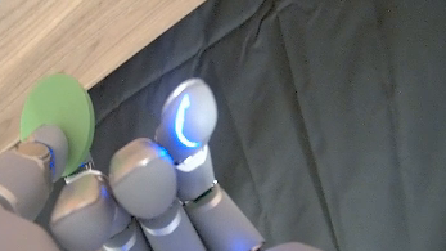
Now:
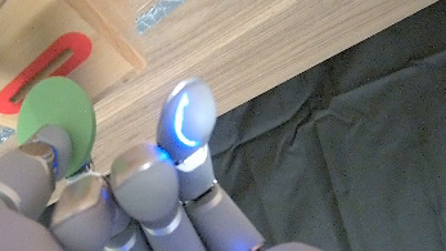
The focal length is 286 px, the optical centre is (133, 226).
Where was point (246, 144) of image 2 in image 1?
[212, 47]
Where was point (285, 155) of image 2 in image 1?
[249, 52]
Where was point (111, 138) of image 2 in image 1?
[72, 46]
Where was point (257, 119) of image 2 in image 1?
[222, 17]
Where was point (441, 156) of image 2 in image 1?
[397, 34]
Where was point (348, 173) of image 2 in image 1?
[309, 63]
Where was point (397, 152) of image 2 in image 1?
[356, 35]
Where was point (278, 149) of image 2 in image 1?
[242, 48]
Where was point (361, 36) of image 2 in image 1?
out of view
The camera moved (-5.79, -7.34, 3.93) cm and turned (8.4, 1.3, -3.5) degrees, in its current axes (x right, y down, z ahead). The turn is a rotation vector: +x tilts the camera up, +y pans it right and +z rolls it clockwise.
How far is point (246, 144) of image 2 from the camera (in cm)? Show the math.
In image 1: (212, 47)
Lens distortion: small, but non-square pixels can throw off triangulation
Depth ≈ 50.8 cm
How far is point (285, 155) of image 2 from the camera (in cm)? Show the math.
In image 1: (249, 52)
Lens distortion: small, but non-square pixels can throw off triangulation
Depth ≈ 48.2 cm
